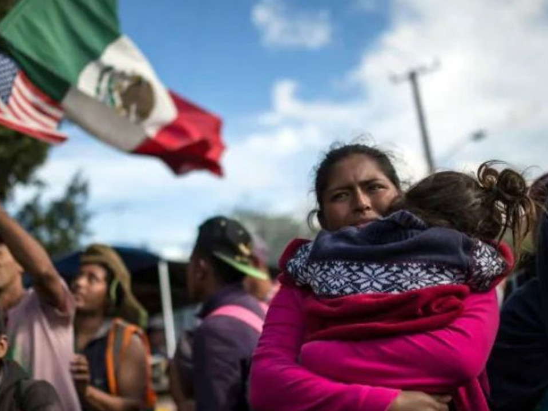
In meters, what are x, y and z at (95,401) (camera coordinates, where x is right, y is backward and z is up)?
(-0.88, -3.49, -0.96)

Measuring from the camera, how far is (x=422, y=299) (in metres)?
1.65

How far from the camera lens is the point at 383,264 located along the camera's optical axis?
5.59ft

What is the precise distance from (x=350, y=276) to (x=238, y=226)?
1.86 meters

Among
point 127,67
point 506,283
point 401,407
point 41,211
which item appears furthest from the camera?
point 41,211

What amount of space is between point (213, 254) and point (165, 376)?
8567 millimetres

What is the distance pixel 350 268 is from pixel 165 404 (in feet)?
41.6

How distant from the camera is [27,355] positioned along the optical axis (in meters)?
3.26

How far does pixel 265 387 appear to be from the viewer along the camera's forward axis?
5.83 ft

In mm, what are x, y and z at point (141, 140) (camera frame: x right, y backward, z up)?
(-1113, -5958, 543)

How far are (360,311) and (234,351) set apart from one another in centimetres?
128

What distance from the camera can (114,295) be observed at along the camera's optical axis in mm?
4149

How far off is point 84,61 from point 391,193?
3748 mm

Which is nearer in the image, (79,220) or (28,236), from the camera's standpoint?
(28,236)

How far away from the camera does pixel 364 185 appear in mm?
2072

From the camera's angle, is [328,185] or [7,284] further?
[7,284]

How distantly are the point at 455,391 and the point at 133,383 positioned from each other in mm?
2338

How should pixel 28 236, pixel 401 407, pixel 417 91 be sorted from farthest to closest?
pixel 417 91 → pixel 28 236 → pixel 401 407

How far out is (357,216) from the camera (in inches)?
79.8

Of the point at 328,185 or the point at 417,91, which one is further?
the point at 417,91

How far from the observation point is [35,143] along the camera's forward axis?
11964mm

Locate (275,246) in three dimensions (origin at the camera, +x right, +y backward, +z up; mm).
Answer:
(132, -63969, -3676)

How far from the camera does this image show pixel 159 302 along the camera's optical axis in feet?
59.4
